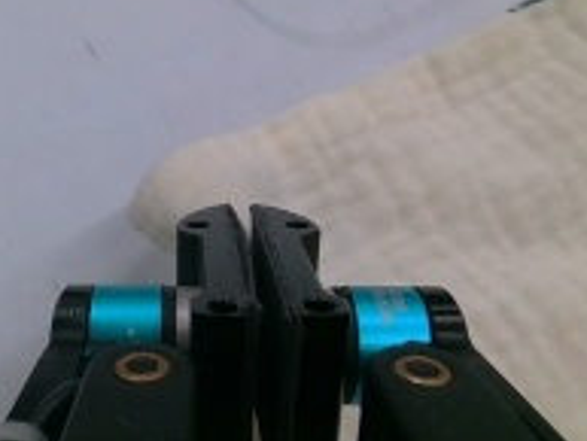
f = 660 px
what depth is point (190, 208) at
Estimated at 13.8 cm.
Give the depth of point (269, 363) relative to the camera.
About 8.5 cm.
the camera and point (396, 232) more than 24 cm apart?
No.
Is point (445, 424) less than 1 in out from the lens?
No.
